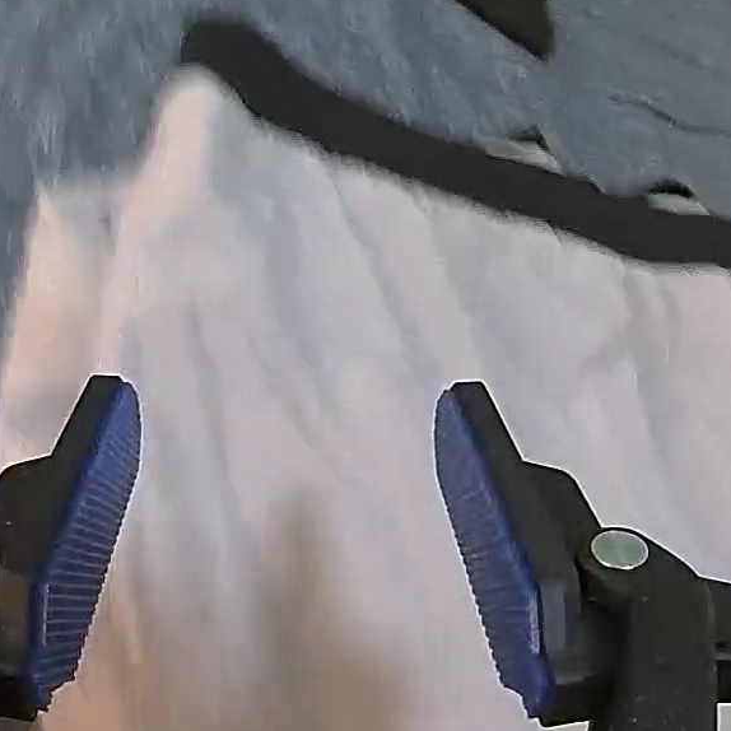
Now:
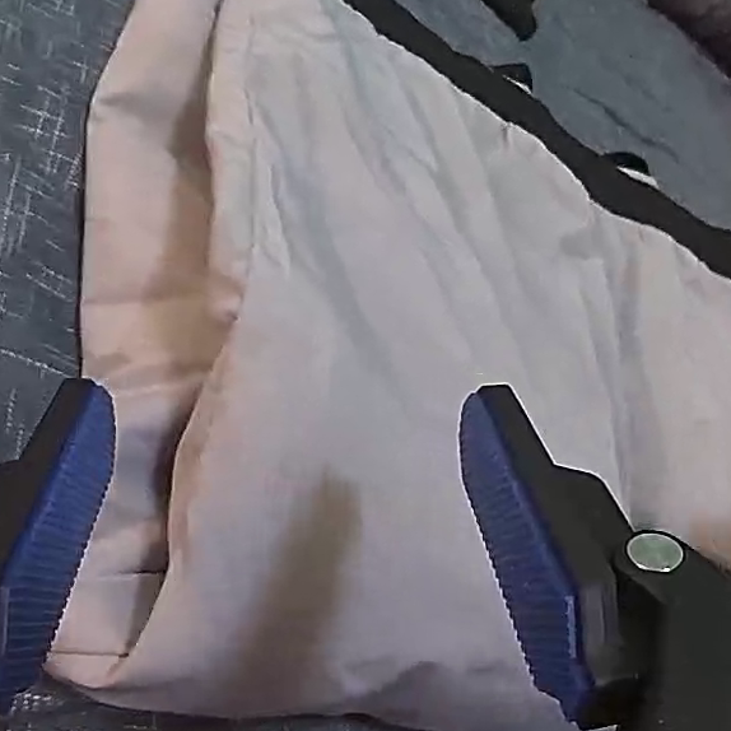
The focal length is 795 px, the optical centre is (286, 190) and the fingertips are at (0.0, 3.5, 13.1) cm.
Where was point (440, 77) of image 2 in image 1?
[422, 195]
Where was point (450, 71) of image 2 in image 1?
[440, 175]
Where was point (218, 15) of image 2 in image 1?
[114, 252]
